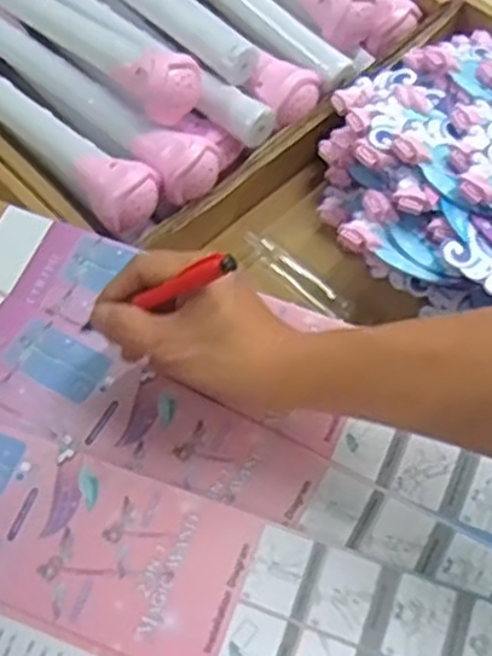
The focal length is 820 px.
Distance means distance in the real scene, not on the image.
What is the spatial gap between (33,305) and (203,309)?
0.16m

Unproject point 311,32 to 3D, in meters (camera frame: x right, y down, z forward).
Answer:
(0.053, -0.244, 0.676)

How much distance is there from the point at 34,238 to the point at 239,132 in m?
0.18

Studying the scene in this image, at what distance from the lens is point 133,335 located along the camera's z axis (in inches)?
17.57

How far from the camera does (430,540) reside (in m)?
0.45

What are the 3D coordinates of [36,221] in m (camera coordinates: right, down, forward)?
(-0.148, -0.075, 0.570)

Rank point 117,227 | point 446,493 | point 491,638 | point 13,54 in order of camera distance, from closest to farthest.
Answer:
point 491,638
point 446,493
point 117,227
point 13,54

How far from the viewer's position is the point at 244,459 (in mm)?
478

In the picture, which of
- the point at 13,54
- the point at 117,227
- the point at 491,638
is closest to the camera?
the point at 491,638

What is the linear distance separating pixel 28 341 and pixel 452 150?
1.045 feet

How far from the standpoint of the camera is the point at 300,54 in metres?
0.68

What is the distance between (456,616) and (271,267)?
308 mm

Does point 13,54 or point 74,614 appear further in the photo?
point 13,54

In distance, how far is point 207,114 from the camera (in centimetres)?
64.8

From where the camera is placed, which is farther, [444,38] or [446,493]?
[444,38]

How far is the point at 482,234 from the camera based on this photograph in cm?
55.9

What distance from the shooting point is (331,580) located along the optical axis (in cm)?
43.8

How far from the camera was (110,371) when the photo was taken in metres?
0.51

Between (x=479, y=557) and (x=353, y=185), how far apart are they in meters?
0.32

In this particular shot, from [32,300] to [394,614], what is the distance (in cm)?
30.0

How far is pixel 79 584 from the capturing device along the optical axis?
0.44m

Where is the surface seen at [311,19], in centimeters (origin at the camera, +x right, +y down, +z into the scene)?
(5.4, -25.9, 68.8)

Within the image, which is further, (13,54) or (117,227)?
(13,54)
